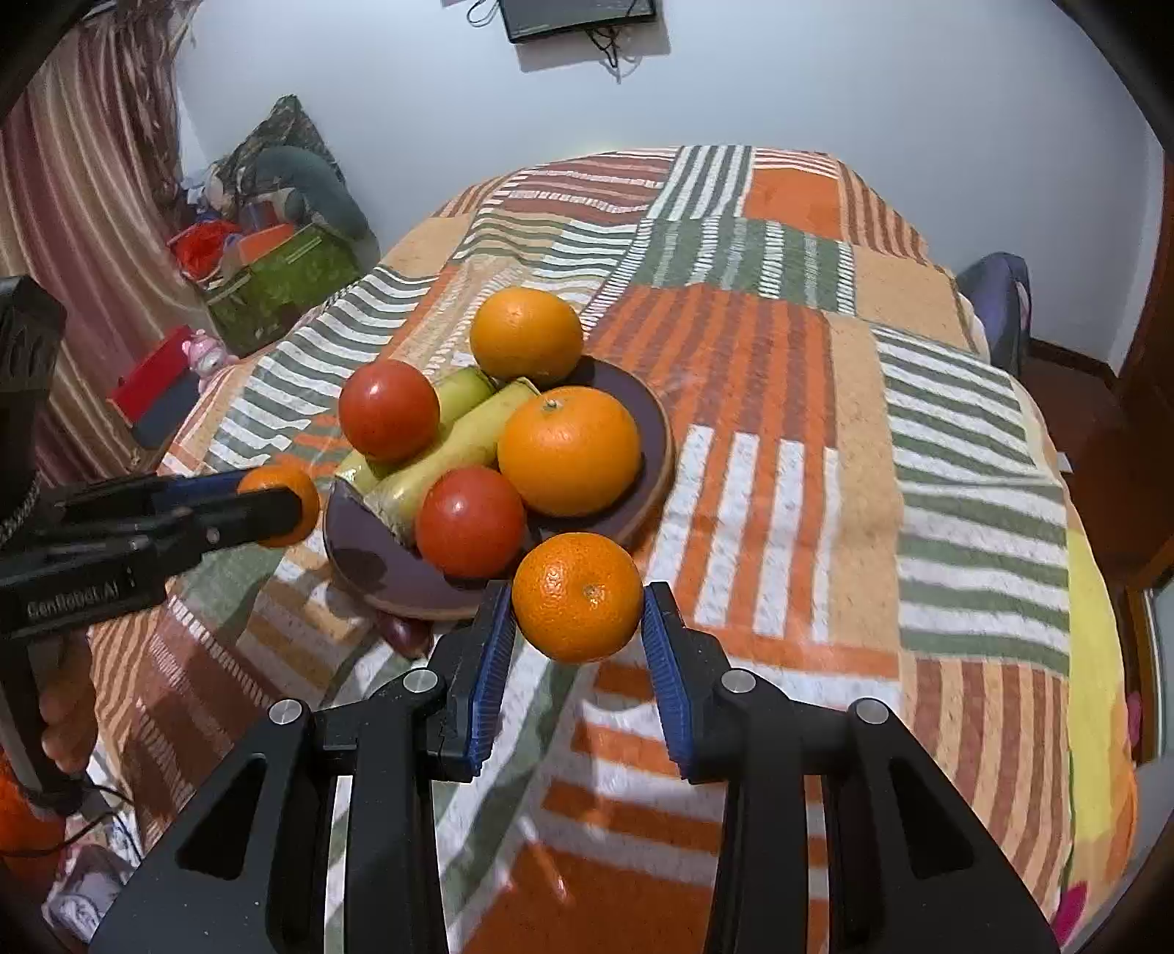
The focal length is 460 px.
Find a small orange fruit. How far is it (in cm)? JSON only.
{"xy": [577, 588], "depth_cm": 10.6}
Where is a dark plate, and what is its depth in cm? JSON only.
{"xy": [389, 574], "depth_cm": 19.9}
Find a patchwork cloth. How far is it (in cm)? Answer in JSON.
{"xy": [870, 525], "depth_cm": 17.2}
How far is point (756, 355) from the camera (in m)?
0.257
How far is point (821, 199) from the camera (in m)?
0.390
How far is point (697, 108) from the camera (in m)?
0.857
